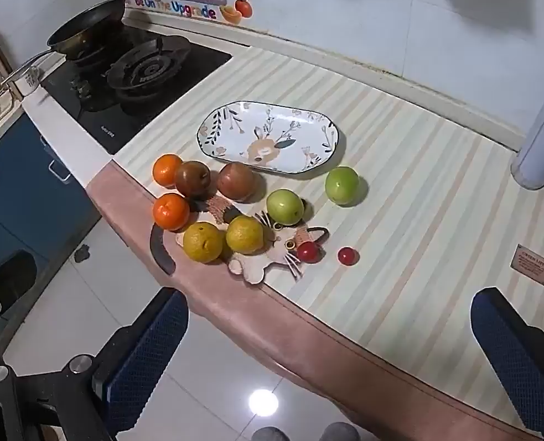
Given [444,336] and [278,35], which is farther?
[278,35]

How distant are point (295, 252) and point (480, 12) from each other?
1.663 ft

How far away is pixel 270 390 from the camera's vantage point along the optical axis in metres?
1.137

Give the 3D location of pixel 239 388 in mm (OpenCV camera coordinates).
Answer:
(-140, 619, 1160)

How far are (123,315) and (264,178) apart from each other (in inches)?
43.97

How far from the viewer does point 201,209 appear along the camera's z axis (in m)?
0.604

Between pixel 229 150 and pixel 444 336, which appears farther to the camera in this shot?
pixel 229 150

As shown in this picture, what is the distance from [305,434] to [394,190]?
37.32 inches

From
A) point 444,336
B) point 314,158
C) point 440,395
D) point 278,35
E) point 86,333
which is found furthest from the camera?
point 86,333

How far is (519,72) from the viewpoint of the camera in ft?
1.439

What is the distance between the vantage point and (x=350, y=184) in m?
0.527

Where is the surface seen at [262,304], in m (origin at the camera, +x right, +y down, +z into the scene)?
(-0.017, 0.124, 0.499)

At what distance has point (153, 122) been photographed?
0.752 meters

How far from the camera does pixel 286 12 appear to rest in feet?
2.294

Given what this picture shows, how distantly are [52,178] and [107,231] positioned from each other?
0.424 m

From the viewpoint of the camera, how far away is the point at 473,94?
547 mm

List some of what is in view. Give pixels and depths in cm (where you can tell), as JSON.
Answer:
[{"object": "frying pan", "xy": [83, 30]}, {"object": "cat-shaped mat", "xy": [276, 257], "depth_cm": 53.5}, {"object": "striped counter", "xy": [415, 171], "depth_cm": 57.1}, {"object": "oval plate", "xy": [271, 136], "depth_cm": 65.7}]

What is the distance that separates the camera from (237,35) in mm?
856
